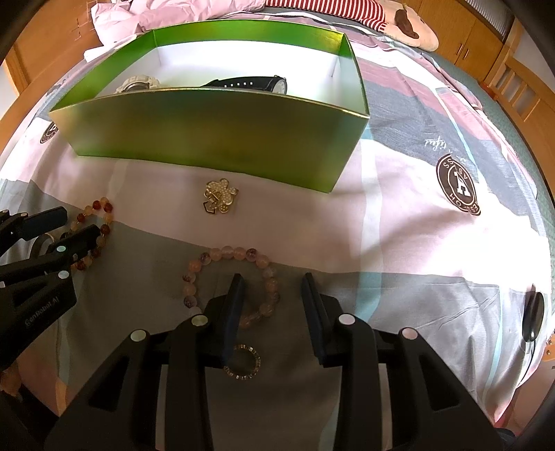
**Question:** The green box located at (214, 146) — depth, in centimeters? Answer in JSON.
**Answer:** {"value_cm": 12.8}

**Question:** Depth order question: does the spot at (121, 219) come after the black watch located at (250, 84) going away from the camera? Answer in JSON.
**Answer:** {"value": false}

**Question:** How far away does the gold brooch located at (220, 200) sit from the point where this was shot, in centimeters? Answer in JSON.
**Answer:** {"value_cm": 13.8}

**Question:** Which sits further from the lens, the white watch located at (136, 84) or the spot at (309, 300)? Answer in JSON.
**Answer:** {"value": "white watch located at (136, 84)"}

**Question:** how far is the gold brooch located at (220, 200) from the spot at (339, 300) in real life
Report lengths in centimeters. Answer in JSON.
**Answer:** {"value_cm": 9.9}

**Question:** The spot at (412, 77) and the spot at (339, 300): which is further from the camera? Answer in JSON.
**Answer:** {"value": "spot at (412, 77)"}

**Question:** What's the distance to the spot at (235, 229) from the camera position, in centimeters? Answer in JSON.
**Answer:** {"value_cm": 13.6}

